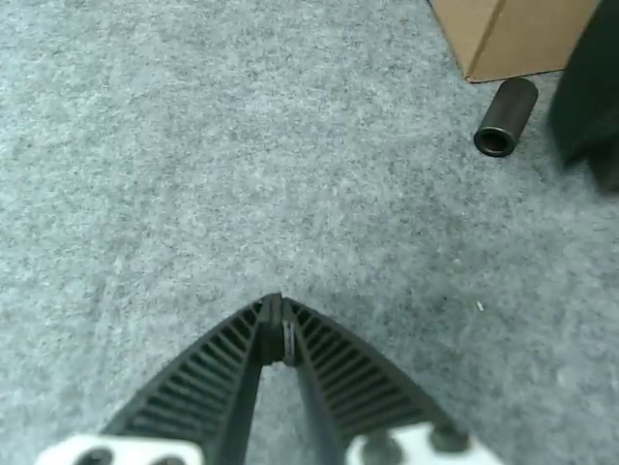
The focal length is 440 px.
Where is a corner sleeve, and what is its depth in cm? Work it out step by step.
Location: (505, 116)
Edges: (487, 155), (525, 79)
Size in the image = √((525 - 487)² + (155 - 79)²) = 85 px
Physical size ≈ 3.9 cm
Depth = focal length × physical size / size in the image = 440 × 3.9 / 85 = 20.2 cm
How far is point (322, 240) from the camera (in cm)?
18.4
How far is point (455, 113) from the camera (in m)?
0.213
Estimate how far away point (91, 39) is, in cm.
23.1
